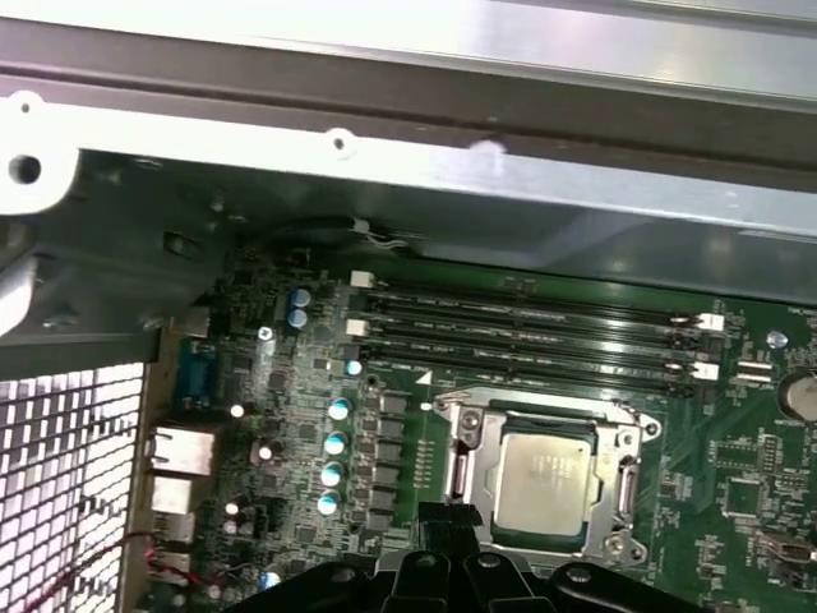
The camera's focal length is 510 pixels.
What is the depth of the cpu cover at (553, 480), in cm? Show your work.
True size: about 8.4 cm
Opposite edges: (444, 469), (635, 489)
Apparent size = sqrt((635 - 444)^2 + (489 - 469)^2) = 192 px
Distance = focal length * true size / apparent size = 510 * 8.4 / 192 = 22.3 cm
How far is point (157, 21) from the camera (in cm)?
7.8
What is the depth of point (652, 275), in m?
0.198
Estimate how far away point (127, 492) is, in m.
0.189
